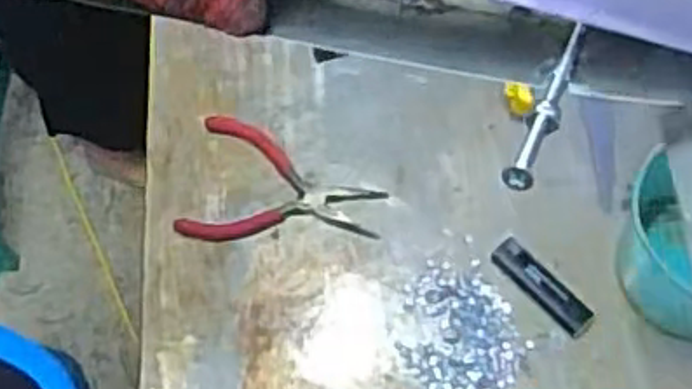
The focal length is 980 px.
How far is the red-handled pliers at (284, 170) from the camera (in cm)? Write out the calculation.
Edge pixels: (172, 226), (388, 196)
Physical span parallel to the image plane ≈ 16.6 cm
Apparent span = sqrt((388 - 172)^2 + (226 - 196)^2) = 218 px
Depth = focal length * physical span / apparent span = 980 * 16.6 / 218 = 74.6 cm
